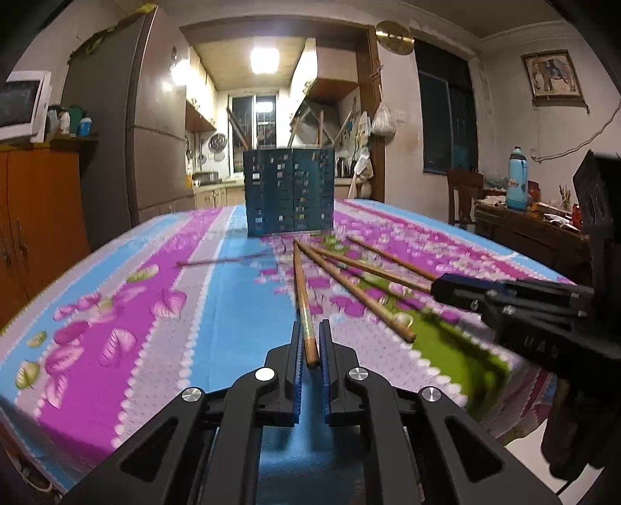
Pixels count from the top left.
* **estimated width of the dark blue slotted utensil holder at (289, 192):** 14.3 cm
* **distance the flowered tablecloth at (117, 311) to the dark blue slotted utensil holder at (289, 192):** 28.3 cm
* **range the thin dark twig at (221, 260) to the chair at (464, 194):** 211.1 cm
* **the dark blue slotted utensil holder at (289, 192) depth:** 35.3 cm
